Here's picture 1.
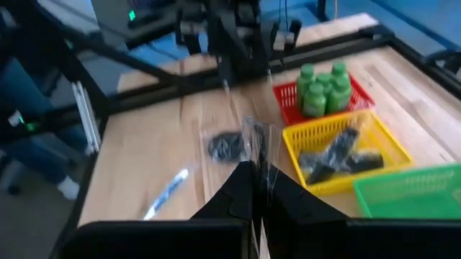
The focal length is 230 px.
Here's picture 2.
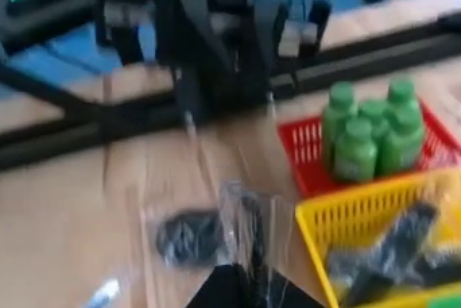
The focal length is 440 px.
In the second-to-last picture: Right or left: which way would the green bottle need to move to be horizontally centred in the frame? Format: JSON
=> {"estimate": "left"}
